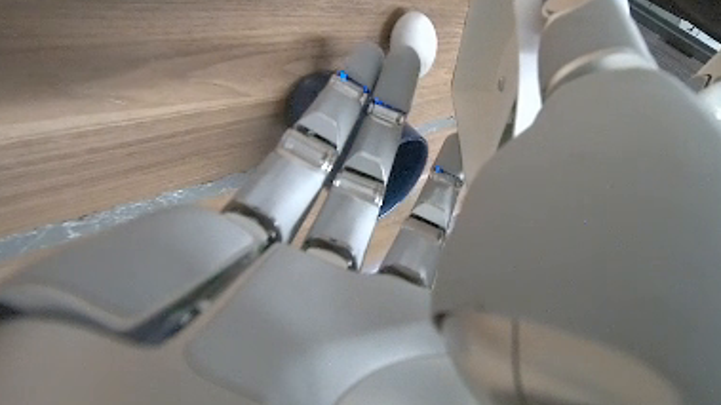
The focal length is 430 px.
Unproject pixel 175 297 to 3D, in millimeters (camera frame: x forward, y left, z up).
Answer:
(69, 26, -13)

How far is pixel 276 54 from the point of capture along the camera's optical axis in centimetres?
32.8

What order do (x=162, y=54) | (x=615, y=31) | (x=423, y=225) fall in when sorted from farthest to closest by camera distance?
1. (x=162, y=54)
2. (x=423, y=225)
3. (x=615, y=31)

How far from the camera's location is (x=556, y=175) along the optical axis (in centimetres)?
6.2

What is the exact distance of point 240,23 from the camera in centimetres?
29.4

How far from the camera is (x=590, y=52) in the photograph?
0.257ft

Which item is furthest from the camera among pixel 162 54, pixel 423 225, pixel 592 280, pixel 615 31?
pixel 162 54

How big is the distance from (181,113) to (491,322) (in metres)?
0.30

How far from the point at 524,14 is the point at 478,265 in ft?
0.27

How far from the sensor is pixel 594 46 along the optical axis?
7.9 cm

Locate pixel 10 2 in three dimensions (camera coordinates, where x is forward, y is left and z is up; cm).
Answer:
(21.9, 15.5, 8.4)

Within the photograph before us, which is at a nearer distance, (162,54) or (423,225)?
(423,225)

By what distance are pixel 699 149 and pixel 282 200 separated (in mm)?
83

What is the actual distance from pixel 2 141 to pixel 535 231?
11.40 inches

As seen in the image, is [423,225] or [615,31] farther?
[423,225]

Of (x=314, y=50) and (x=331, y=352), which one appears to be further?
(x=314, y=50)

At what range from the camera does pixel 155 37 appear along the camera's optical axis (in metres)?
0.27

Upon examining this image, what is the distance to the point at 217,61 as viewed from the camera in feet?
0.99

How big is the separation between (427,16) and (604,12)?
0.35m

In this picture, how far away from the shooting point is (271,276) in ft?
0.25

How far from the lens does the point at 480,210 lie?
0.223ft

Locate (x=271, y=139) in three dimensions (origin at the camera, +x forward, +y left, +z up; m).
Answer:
(0.384, 0.073, 0.051)
